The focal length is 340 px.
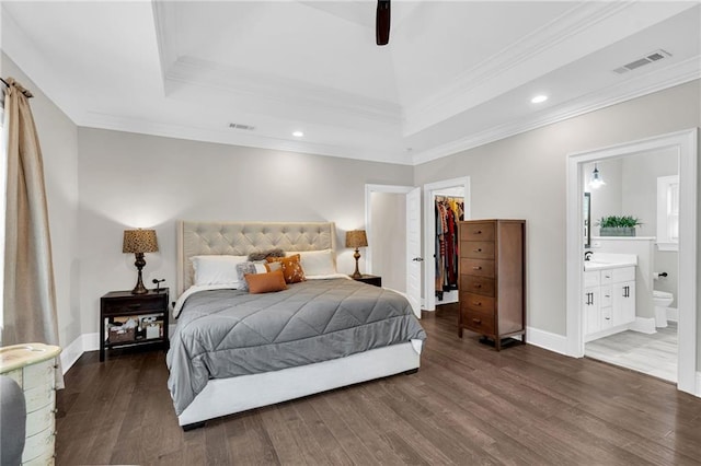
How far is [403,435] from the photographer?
7.11 feet

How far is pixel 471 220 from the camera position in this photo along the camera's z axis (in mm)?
4297

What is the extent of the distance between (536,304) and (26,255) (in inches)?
183

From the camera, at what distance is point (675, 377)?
9.57ft

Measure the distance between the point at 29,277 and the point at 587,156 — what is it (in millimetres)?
4798

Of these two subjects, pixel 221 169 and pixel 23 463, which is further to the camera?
pixel 221 169

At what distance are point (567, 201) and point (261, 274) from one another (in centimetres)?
325

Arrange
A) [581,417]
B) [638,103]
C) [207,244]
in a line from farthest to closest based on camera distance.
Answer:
[207,244] > [638,103] > [581,417]

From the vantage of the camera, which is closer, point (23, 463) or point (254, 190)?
point (23, 463)

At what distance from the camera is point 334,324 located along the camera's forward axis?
276cm

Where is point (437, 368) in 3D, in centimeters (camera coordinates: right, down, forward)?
(84, 130, 324)

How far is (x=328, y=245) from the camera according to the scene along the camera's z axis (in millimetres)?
4898

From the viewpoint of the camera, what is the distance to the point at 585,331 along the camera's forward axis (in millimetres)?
3764

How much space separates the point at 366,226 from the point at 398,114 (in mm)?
1758

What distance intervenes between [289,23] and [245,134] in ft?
5.74

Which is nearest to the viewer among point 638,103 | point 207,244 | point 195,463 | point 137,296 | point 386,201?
point 195,463

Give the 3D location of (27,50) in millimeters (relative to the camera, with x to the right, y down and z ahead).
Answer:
(-2277, -1288, 2383)

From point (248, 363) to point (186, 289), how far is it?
6.51ft

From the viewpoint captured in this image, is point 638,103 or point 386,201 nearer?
point 638,103

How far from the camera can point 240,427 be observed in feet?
7.51

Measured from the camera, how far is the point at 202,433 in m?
2.21

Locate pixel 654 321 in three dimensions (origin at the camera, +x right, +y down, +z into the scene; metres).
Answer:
(3.83, 1.11, 4.25)

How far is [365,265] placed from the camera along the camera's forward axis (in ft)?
17.3
